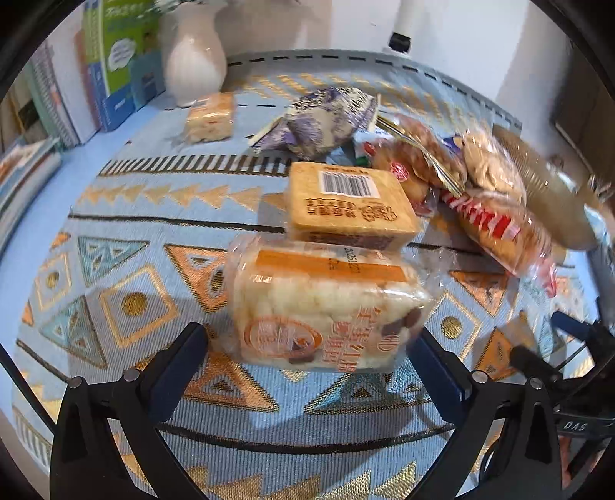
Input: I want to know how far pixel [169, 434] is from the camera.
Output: About 7.6 cm from the camera.
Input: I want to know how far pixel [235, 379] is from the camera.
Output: About 9.9 cm from the camera.
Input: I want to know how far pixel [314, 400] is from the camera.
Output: About 9.8 cm from the camera.
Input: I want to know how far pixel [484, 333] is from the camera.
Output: About 12.5 cm from the camera.
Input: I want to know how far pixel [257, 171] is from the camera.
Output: About 18.5 cm from the camera.
